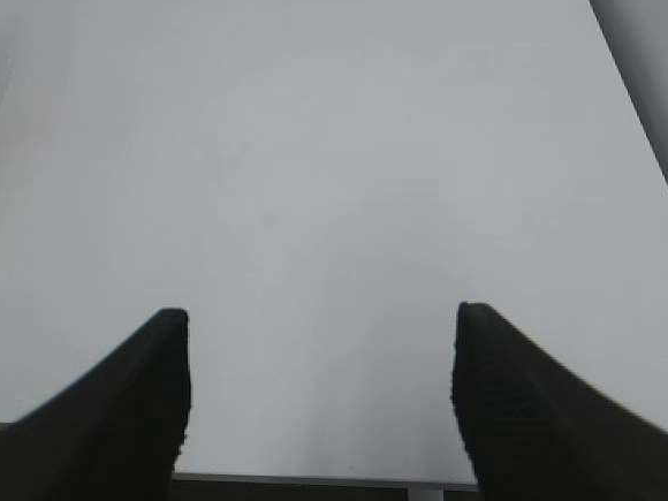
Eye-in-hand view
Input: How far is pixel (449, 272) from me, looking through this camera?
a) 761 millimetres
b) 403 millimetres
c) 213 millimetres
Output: b
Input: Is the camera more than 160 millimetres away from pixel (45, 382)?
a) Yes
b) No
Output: a
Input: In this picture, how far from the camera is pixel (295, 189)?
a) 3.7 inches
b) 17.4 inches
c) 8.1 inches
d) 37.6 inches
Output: b
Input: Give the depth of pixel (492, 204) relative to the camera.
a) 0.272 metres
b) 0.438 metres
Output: b
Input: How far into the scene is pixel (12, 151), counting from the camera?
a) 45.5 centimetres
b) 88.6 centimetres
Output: a
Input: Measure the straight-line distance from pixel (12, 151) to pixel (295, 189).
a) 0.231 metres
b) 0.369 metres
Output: a
